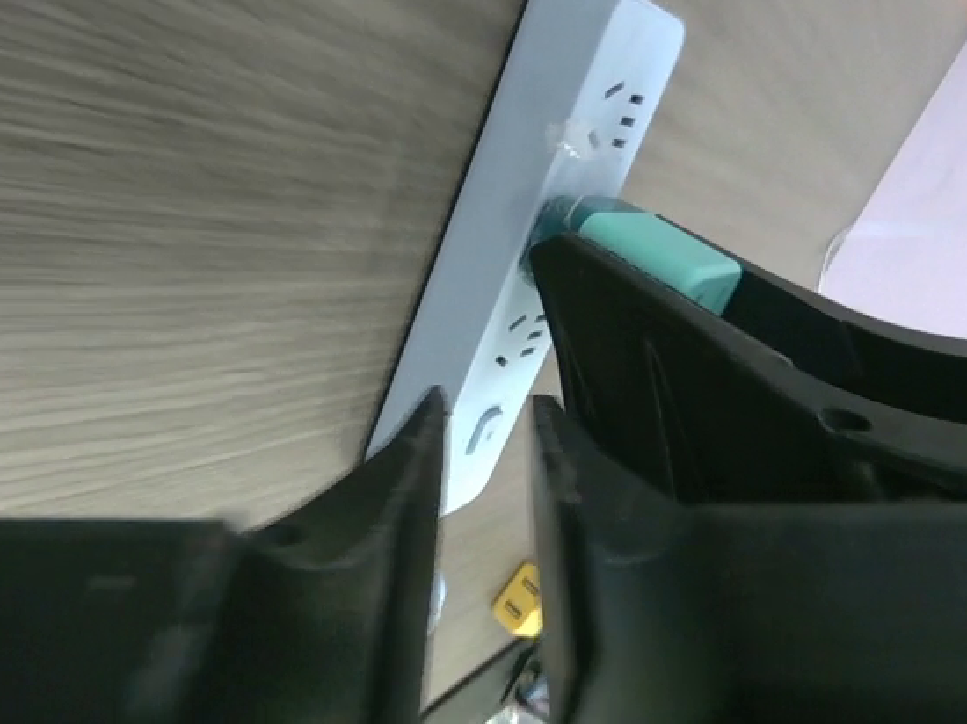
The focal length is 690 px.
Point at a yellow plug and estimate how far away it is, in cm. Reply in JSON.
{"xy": [514, 614], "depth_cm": 44.0}
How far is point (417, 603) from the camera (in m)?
0.067
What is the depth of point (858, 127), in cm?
53.9
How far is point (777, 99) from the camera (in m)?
0.366
